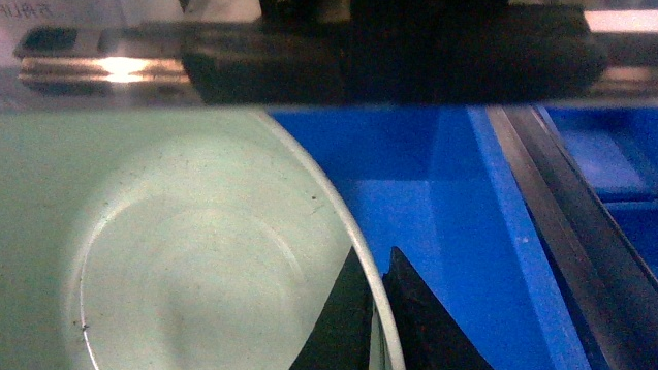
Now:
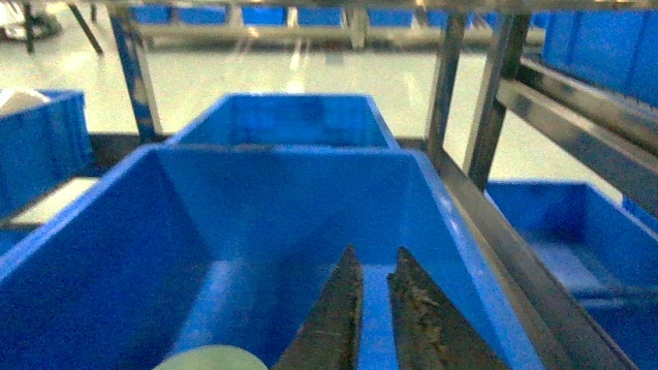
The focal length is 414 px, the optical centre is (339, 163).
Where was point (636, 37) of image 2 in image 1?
out of view
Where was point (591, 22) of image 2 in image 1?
out of view
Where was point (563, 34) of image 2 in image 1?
out of view
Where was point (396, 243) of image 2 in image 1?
[425, 158]
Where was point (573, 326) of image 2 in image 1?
[613, 254]
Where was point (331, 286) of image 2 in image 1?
on the gripper
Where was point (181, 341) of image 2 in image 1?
hidden
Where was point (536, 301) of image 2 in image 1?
[574, 220]
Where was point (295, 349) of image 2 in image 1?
on the gripper
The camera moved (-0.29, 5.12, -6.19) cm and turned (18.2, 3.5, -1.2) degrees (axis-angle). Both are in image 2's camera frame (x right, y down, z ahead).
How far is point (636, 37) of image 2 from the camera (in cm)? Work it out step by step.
In image 1: out of view, so can't triangulate
Depth by eye ≈ 66.4 cm
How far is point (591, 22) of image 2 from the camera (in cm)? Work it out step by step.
In image 1: out of view, so can't triangulate
Depth by eye ≈ 78.4 cm
